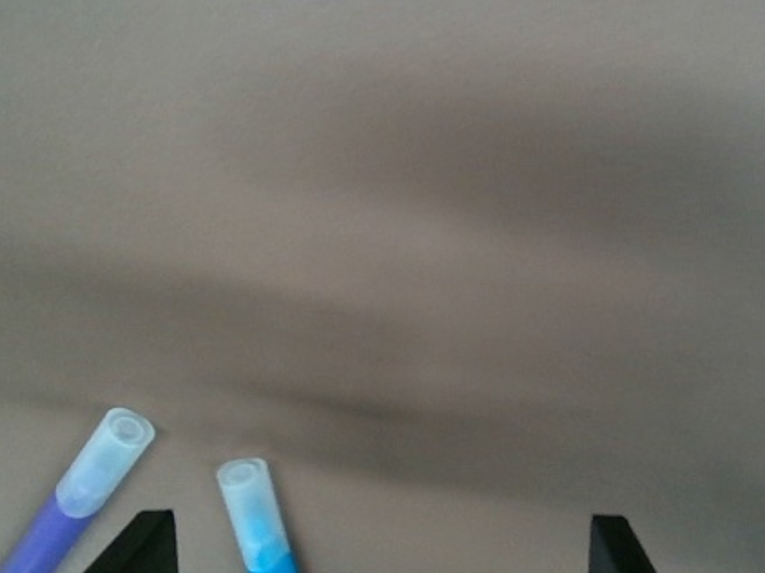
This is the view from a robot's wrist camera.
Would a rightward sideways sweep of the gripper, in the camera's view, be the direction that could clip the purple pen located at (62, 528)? no
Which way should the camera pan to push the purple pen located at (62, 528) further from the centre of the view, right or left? right
